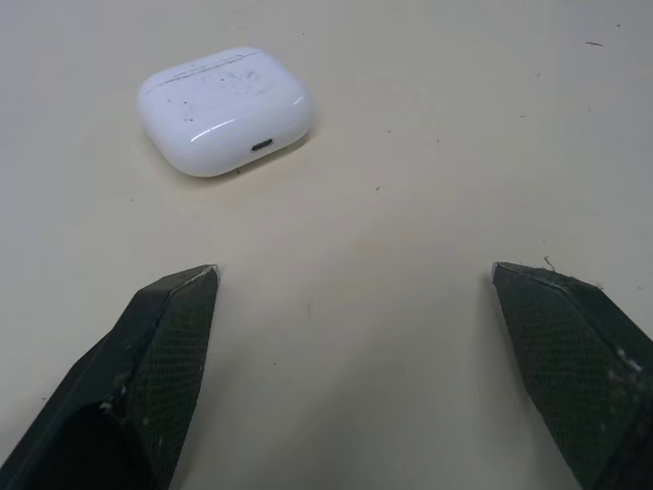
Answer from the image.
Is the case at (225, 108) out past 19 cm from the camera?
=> no
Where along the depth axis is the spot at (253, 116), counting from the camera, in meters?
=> Roughly 0.12 m.
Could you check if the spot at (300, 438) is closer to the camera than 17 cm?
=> yes
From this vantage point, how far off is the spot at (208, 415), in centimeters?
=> The camera is 9 cm from the spot at (208, 415).
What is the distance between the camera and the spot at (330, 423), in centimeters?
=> The depth is 9 cm.
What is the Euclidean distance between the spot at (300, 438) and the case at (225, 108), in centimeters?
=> That's roughly 9 cm.
